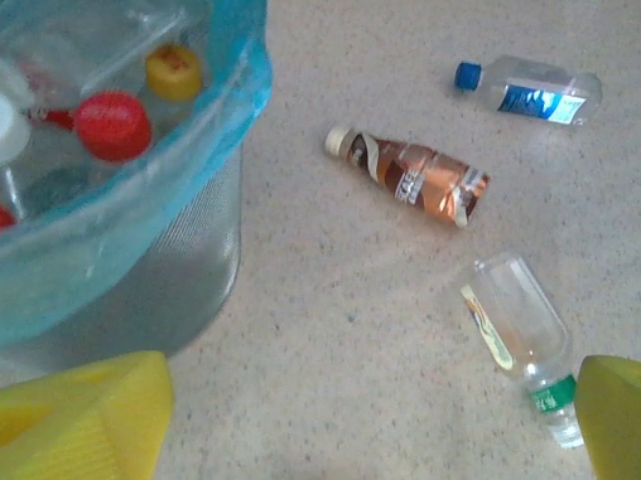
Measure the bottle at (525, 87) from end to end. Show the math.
True size ≈ 16.5 cm
Edges: (456, 73), (599, 103)
Size in pixels = √((599 − 456)² + (103 − 73)²) = 146 px
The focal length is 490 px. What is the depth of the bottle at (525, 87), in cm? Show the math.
Distance from the camera = focal length × true size ÷ size in pixels = 490 × 16.5 ÷ 146 = 55.4 cm
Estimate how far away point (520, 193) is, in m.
0.53
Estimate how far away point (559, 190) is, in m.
0.54
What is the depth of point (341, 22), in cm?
61.6
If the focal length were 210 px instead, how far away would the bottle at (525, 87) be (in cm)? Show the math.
Distance from the camera = focal length × true size ÷ size in pixels = 210 × 16.5 ÷ 146 = 23.7 cm
